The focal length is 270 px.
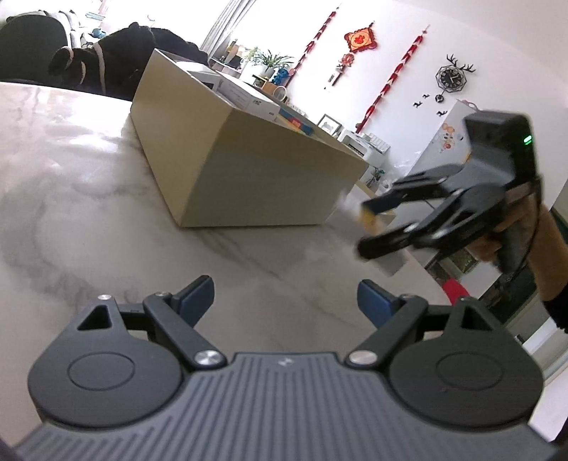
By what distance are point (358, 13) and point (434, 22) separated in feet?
3.52

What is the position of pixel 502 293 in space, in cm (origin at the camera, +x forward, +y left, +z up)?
(250.0, -282.8, -97.5)

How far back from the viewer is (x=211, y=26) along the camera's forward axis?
3.72 metres

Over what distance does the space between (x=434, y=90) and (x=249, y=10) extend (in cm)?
392.7

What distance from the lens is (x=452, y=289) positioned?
1.58 metres

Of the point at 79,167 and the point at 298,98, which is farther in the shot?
the point at 298,98

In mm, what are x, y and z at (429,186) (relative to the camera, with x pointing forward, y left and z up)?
(246, -148, 34)

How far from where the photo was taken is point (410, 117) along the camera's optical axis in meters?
2.20

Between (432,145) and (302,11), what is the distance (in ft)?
10.60

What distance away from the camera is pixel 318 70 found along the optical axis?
2.96 metres

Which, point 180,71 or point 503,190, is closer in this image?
point 503,190

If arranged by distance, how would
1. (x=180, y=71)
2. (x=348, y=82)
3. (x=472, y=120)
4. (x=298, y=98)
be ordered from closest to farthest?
(x=472, y=120) < (x=180, y=71) < (x=348, y=82) < (x=298, y=98)

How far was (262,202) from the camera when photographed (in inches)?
10.65

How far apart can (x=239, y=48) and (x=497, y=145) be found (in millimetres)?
5148

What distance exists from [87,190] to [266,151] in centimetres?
16.7

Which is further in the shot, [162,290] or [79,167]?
[79,167]

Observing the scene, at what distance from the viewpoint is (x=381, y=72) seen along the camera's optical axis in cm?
240.3

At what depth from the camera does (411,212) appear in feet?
5.46

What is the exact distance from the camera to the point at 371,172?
2287 mm

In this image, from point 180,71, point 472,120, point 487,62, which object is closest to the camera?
point 472,120

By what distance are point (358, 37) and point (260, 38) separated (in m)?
1.98

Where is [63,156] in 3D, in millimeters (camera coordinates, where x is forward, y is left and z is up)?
(193, 230, 65)

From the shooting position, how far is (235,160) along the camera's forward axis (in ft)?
0.68
